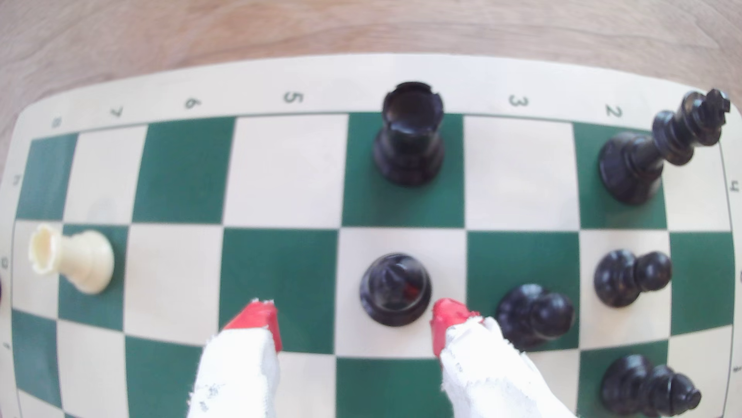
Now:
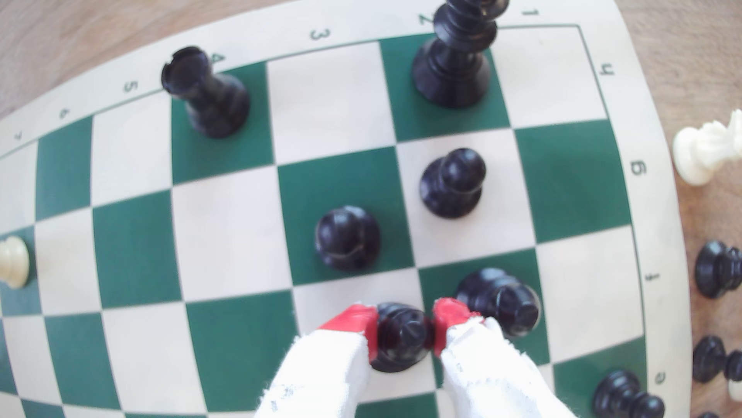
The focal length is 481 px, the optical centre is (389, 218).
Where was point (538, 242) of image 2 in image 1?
[671, 334]
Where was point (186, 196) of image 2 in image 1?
[358, 241]
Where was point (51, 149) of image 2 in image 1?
[167, 142]
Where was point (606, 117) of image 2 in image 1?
[730, 230]
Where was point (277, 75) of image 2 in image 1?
[474, 133]
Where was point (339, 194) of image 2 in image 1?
[523, 270]
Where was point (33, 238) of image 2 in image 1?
[124, 241]
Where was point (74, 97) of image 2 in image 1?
[207, 87]
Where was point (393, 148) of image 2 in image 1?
[577, 234]
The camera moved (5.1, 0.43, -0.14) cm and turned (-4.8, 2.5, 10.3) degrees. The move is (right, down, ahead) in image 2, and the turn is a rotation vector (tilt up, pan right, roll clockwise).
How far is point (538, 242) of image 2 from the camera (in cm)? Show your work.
Match in image 1: (671, 334)
Lens distortion: too large to triangulate
Depth ≈ 14.1 cm
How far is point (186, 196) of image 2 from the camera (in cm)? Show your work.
Match in image 1: (358, 241)
Lens distortion: too large to triangulate
Depth ≈ 14.3 cm
